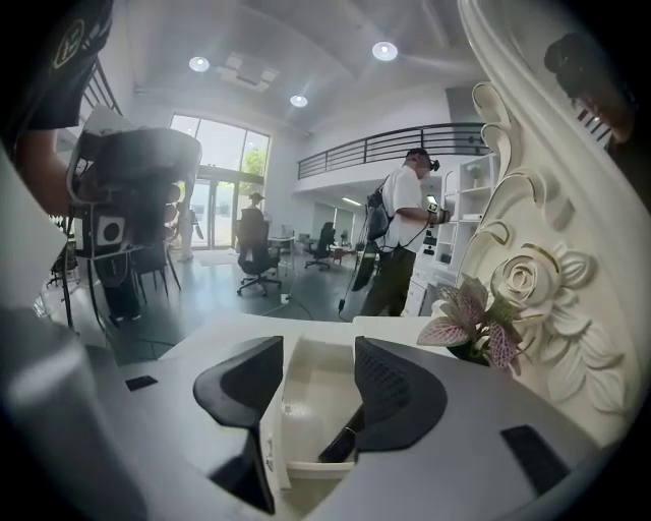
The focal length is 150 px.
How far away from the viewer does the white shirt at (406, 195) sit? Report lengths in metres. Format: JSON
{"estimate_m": 0.95}

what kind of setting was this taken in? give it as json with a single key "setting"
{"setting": "large indoor room with a high ceiling and office chairs"}

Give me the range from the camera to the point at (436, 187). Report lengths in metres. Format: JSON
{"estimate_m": 3.02}

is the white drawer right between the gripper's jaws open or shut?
it's open

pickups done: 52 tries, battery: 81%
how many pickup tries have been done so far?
52 tries have been done so far.

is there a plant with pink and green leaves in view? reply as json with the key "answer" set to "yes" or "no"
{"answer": "yes"}

